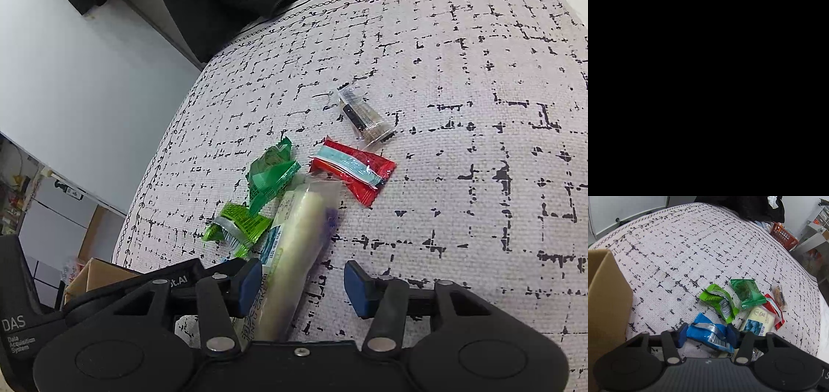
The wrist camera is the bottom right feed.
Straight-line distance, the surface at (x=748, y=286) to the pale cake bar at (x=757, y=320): 59 mm.
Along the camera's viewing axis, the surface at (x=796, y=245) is 460 mm out.
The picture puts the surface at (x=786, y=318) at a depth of 207 mm.
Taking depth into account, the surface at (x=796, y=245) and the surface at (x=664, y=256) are 643 mm apart.
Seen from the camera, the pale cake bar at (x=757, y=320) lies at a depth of 161 mm.
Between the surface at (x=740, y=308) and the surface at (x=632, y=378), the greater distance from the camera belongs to the surface at (x=740, y=308).
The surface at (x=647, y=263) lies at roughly 187 mm from the camera.
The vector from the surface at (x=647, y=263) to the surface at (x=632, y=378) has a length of 192 mm.
